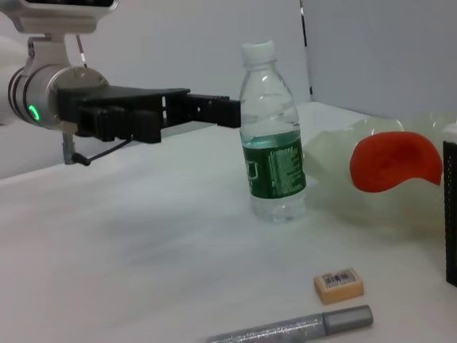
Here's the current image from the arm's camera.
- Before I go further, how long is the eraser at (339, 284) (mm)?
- 35 millimeters.
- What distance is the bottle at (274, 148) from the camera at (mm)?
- 458 millimeters.
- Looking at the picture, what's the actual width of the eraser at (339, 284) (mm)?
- About 22 millimeters.
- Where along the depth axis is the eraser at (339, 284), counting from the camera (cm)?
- Estimated at 35.6 centimeters.
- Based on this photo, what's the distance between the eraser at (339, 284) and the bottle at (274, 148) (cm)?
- About 15.1 centimeters apart.
